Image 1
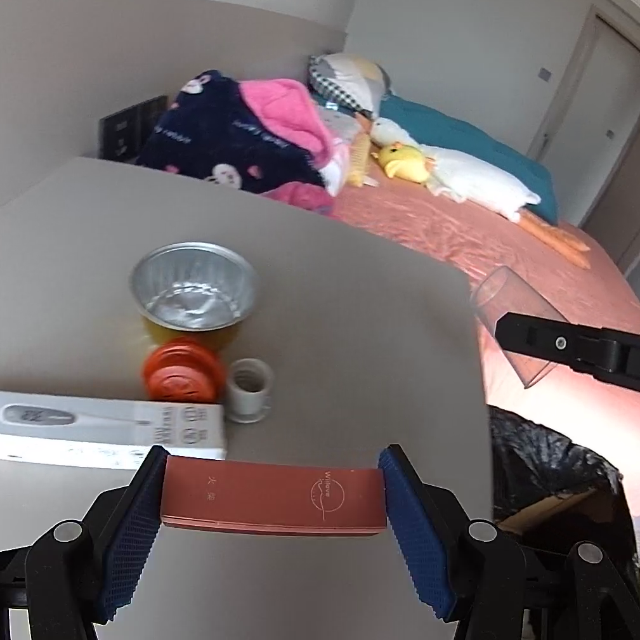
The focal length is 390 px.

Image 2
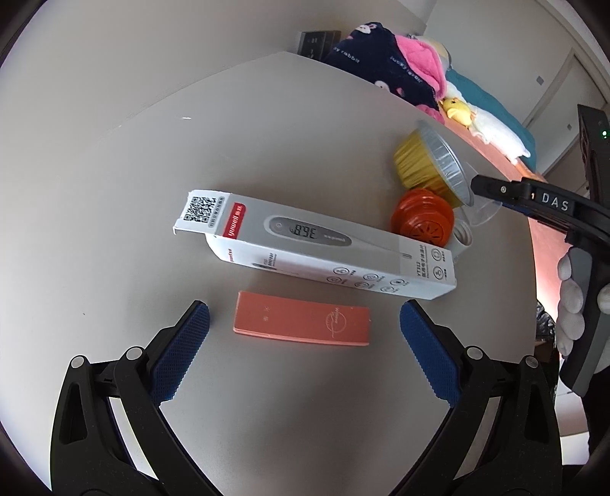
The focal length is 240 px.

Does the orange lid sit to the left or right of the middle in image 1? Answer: Left.
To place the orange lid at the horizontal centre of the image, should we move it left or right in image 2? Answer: Left.
